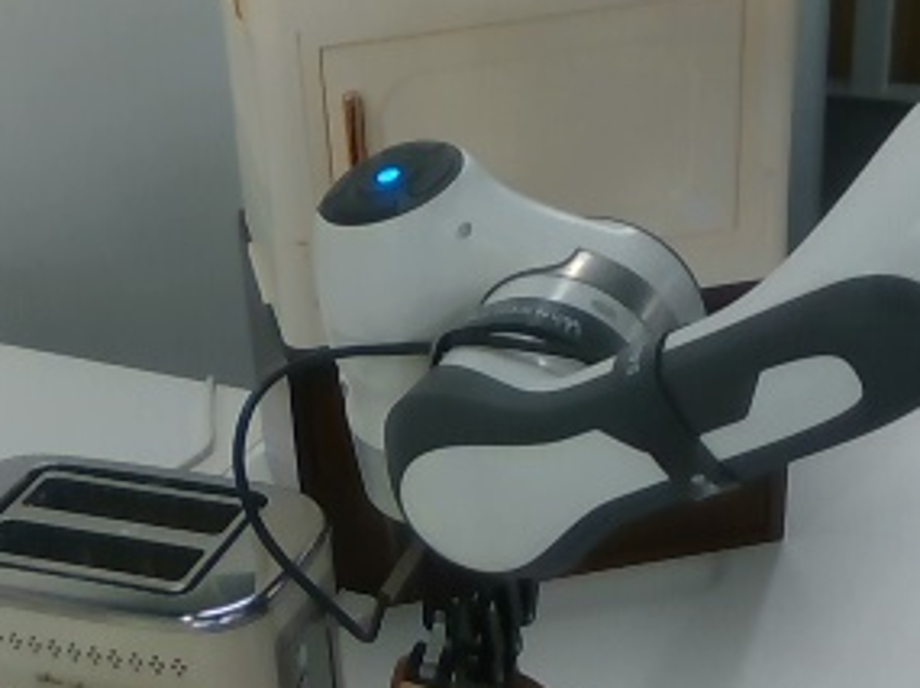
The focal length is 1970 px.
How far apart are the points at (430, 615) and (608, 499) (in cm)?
25.6
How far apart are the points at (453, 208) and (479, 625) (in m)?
0.266
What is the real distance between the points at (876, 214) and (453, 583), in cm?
35.7
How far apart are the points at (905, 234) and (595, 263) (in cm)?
18.4
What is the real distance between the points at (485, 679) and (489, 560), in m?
0.261
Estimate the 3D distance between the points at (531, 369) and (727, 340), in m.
0.102
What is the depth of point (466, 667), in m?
1.079
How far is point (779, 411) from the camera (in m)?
0.727
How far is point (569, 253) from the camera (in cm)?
85.4
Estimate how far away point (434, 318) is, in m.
0.882
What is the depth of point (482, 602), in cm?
103.4
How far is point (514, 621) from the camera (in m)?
1.072
